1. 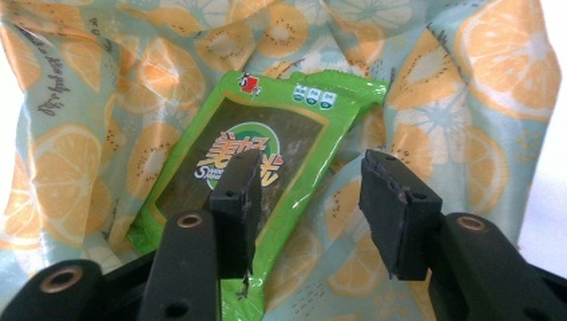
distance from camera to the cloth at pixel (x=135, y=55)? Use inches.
roughly 7.1 inches
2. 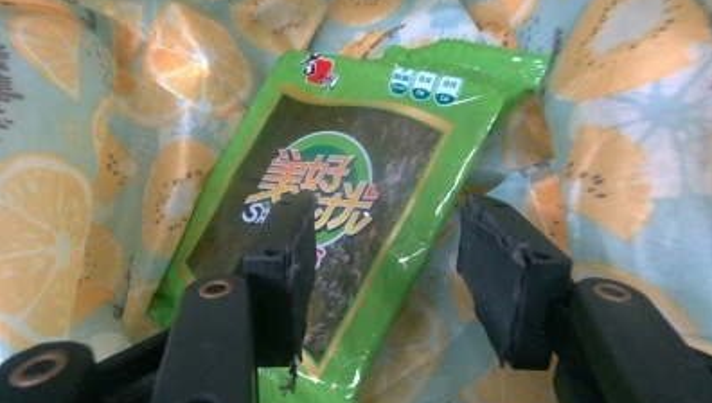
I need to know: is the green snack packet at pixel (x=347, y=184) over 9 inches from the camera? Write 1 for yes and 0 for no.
0
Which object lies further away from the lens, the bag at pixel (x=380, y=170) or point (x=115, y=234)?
point (x=115, y=234)
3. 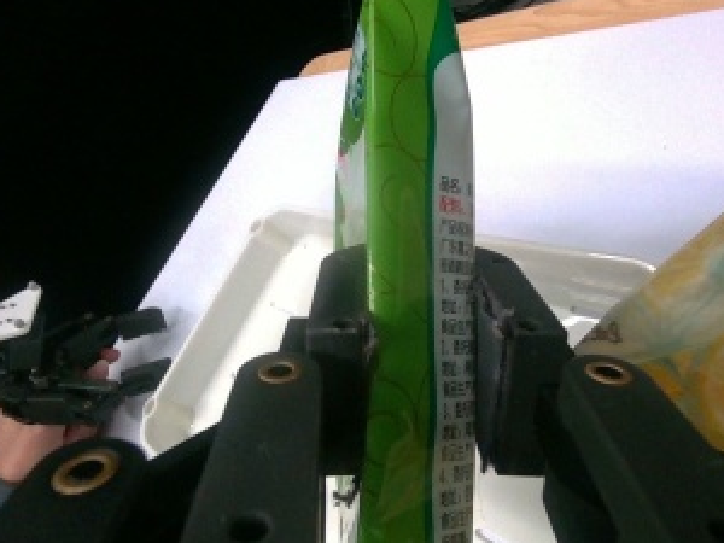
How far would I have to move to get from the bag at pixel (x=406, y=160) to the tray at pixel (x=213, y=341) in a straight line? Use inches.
roughly 14.4 inches
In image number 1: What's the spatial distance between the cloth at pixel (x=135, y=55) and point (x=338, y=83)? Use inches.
roughly 5.1 inches
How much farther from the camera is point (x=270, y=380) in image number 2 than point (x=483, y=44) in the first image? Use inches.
0.9 inches
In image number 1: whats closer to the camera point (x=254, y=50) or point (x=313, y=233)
point (x=313, y=233)
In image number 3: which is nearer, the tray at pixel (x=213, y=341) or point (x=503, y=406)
point (x=503, y=406)
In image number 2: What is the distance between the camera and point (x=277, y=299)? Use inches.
roughly 2.9 inches
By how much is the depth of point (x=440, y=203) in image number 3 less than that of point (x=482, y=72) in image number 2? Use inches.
2.3 inches
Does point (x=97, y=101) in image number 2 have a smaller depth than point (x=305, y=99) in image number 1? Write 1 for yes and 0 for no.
1
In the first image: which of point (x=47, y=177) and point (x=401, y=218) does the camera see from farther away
point (x=47, y=177)
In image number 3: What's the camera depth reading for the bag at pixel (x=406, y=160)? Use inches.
roughly 3.4 inches
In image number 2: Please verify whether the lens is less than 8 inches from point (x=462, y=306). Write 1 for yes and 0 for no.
1
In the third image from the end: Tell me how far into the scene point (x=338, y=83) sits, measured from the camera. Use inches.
roughly 7.3 inches
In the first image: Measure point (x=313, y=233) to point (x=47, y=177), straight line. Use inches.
roughly 4.7 inches
